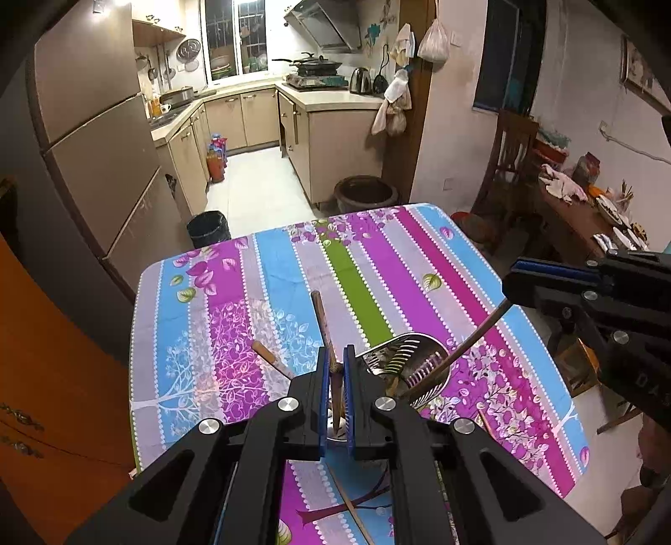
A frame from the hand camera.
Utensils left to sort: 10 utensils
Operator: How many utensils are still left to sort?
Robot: There are 10 utensils left to sort.
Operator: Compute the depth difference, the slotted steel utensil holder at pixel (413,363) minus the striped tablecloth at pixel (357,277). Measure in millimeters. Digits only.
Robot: -209
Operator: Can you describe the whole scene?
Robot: A table with a colourful striped and floral cloth stands in a home, with a slotted metal holder and some wooden sticks or handles on it. Behind it is a kitchen with pale cabinets, a stove and a range hood, with a tall fridge to the left. Black robotic grippers reach in from the bottom and the right.
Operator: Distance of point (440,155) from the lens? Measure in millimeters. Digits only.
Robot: 1352
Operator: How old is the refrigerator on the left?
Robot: I can't tell the refrigerator's age from a photo.
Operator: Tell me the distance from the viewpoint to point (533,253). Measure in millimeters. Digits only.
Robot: 1474
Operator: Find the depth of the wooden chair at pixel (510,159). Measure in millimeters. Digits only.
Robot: 1416
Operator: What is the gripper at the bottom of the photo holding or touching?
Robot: Apparently a wooden stick or handle between its jaws.
